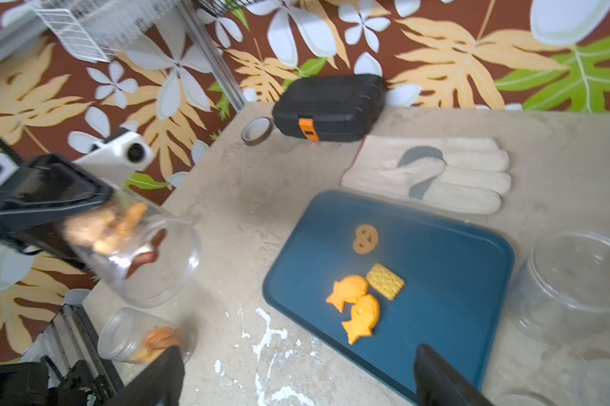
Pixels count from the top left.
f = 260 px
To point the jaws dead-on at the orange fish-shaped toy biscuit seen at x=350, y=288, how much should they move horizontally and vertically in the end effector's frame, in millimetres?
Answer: 74 millimeters right and 166 millimeters down
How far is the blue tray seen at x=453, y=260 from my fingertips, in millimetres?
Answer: 327 millimeters
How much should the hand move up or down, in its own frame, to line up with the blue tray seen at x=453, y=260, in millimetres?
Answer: 120 millimeters down
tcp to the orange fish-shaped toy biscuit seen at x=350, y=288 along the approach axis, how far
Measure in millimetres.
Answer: 223 millimeters
